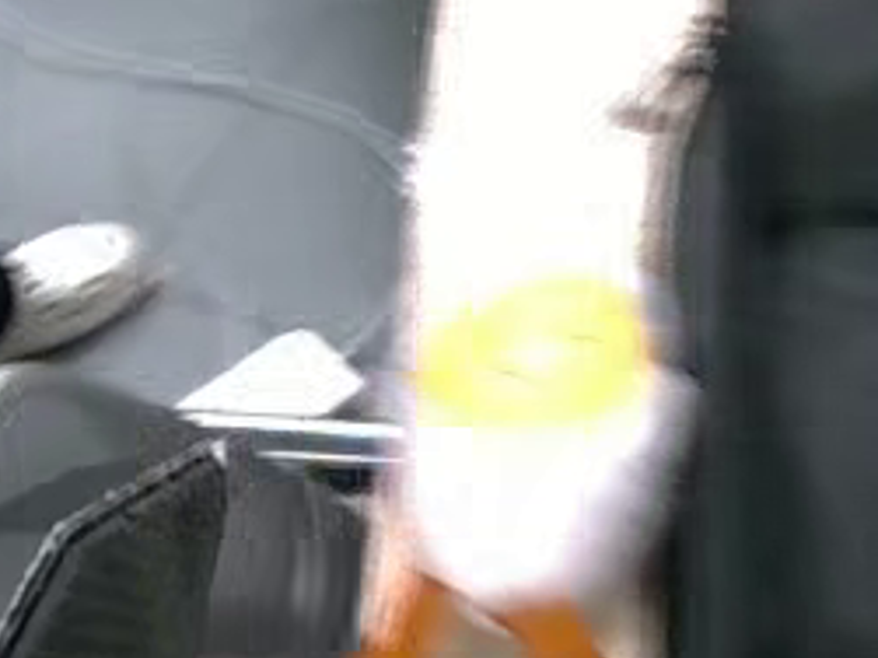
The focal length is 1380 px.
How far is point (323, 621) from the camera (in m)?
0.583
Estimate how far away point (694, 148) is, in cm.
30.8
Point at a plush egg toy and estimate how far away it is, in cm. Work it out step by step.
Location: (550, 407)
Edges: (403, 499), (657, 533)
Size in the image = √((657 − 403)² + (533 − 499)²) = 256 px
Physical size ≈ 4.6 cm
Distance from the camera = focal length × physical size ÷ size in the image = 1380 × 4.6 ÷ 256 = 24.8 cm
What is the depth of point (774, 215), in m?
0.278
